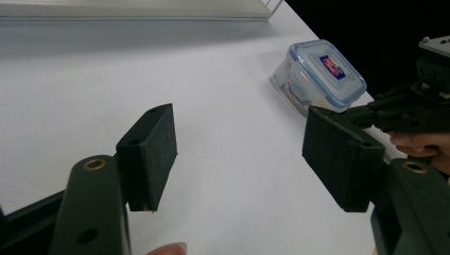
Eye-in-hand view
depth of the box at [318, 77]
In centimeters, please. Tell me briefly.
It's roughly 26 cm from the lens.
Looking at the box at [318, 77], how wide is it (centimeters)? Tell me briefly.
Just about 9 cm.
